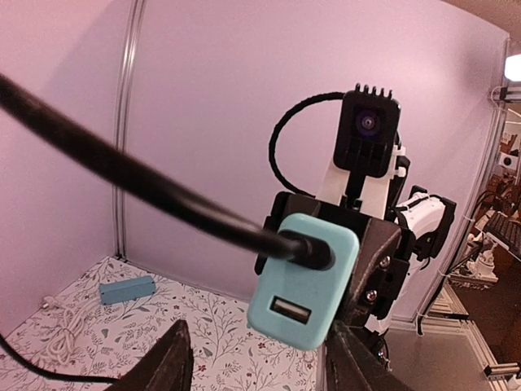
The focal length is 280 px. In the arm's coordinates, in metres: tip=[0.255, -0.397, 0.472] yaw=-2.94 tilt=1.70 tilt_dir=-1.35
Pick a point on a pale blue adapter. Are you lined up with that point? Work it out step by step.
Pale blue adapter: pixel (294, 305)
Spot straight below the gripper: (258, 335)
Gap right in the image: about 0.006 m
Gap up in the image: about -0.010 m, after correcting for the viewing angle (in raw pixels, the point is above the landing spot)
Image right, in the arm's axes = (cos(yaw), sin(yaw)) = (cos(-2.94), sin(-2.94)) = (-0.980, -0.200)
Image up, in the arm's axes = (-sin(yaw), cos(yaw)) = (0.200, -0.980)
Move = gap right * image right + gap up * image up = 0.006 * (-0.980, -0.200) + (-0.010) * (0.200, -0.980) = (-0.008, 0.009) m
Target = tip + move = (0.255, -0.397) + (-0.008, 0.009) = (0.247, -0.388) m
Length of the move = sqrt((-0.008)^2 + 0.009^2) = 0.012 m
Lined up (within 0.02 m)? 0.012 < 0.02, so yes
